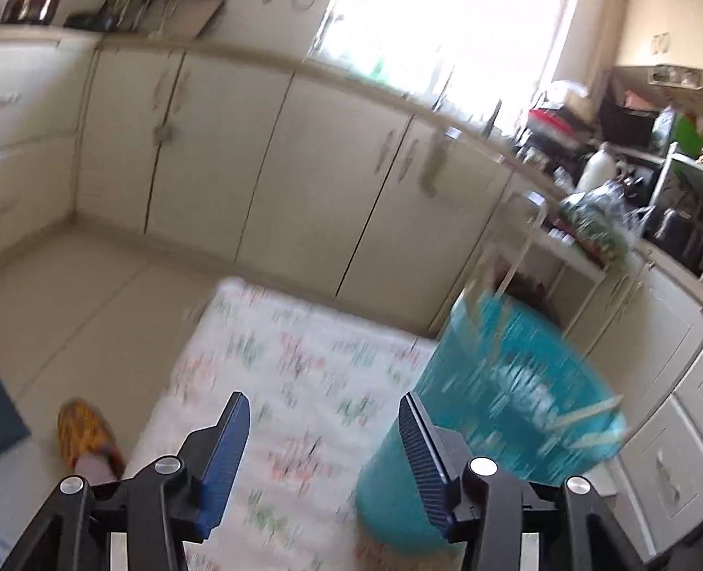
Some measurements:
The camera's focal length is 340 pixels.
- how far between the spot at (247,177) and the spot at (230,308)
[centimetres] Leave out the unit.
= 78
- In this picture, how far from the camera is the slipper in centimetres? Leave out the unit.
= 41
